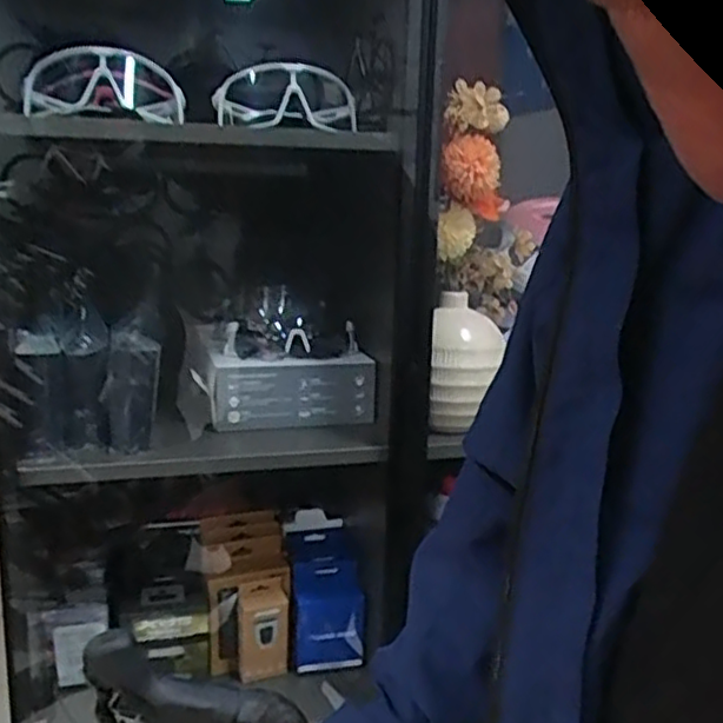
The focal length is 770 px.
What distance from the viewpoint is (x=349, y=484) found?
1086mm

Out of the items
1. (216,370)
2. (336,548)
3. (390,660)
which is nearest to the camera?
(390,660)

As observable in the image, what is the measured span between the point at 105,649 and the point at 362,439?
0.357m

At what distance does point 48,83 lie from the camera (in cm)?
69.2

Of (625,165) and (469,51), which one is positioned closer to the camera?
(625,165)

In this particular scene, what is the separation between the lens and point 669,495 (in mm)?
289

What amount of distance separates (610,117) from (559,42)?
3.5 cm

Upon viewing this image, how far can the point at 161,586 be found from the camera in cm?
87.1

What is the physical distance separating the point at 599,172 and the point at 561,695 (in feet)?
0.733

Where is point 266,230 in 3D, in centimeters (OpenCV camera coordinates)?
(-15.6, -21.6, 125.7)

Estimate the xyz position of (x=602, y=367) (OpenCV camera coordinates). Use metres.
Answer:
(0.096, 0.003, 0.305)

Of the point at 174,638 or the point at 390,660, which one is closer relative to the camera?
the point at 390,660

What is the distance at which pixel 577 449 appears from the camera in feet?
1.039

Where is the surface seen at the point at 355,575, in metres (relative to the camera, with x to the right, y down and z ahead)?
(-0.008, 0.267, 0.955)

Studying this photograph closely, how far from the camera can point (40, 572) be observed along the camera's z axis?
87.4 centimetres

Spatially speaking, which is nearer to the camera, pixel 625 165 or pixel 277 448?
pixel 625 165

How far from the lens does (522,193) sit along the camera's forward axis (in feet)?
3.141

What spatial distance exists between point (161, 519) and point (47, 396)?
335mm

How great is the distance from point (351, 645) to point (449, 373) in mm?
369

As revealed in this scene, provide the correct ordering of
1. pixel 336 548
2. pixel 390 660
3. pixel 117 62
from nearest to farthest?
pixel 390 660, pixel 117 62, pixel 336 548

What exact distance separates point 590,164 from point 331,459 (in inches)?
23.30

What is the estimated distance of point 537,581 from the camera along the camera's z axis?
0.336 metres

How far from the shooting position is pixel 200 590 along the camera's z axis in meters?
0.879
